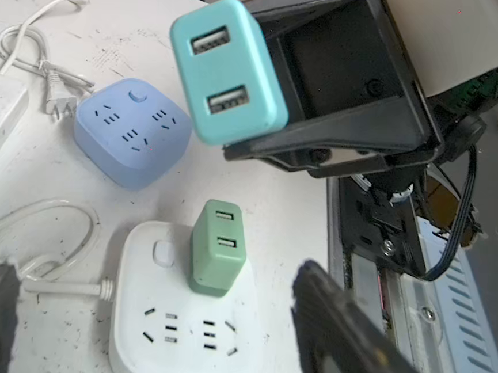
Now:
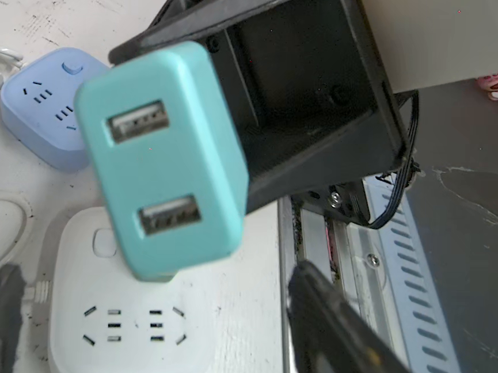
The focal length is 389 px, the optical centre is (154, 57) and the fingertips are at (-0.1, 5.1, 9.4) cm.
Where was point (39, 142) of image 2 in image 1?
[106, 158]
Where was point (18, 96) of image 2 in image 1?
[90, 116]
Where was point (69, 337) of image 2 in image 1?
[131, 331]
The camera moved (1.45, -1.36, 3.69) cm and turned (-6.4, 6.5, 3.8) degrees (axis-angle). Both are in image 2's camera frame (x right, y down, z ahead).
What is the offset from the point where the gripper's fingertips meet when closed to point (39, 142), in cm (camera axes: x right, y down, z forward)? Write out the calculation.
Same point in image 1: (106, 158)
Lens distortion: small
Without the rotation = (106, 158) rotated by (6.4, -6.5, -3.8) degrees = (67, 119)
Disparity in x = 67 − 39 = 28 px
Pixels from centre = 67 − 154 = -87 px
Depth = (focal length × move right − pixels from centre × move ahead) / disparity = (389 × 1.45 − (-87) × 3.69) / 28 = (564.05 − (-321.03)) / 28 = 885.08 / 28 = 31.6 cm
Right of the camera ≈ -9.3 cm
Down from the camera ≈ 6.5 cm
From the fingertips = (right, down, depth) − fingertips = (-9.3, 6.5, 31.6) − (-0.1, 5.1, 9.4) = (-9.2, 1.4, 22.2) cm
If I closed now, would that point be between the fingertips? no
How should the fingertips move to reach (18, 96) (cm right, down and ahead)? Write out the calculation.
Same point in image 1: (90, 116)
Lens distortion: small
Without the rotation = (90, 116) rotated by (6.4, -6.5, -3.8) degrees = (47, 79)
Disparity in x = 47 − 18 = 29 px
Pixels from centre = 47 − 154 = -107 px
Depth = (focal length × move right − pixels from centre × move ahead) / disparity = (389 × 1.45 − (-107) × 3.69) / 29 = (564.05 − (-394.83)) / 29 = 958.88 / 29 = 33.1 cm
Right of the camera ≈ -11.6 cm
Down from the camera ≈ 3.1 cm
From the fingertips = (right, down, depth) − fingertips = (-11.6, 3.1, 33.1) − (-0.1, 5.1, 9.4) = (-11.5, -2.0, 23.7) cm
If I closed now, would that point be between the fingertips? no
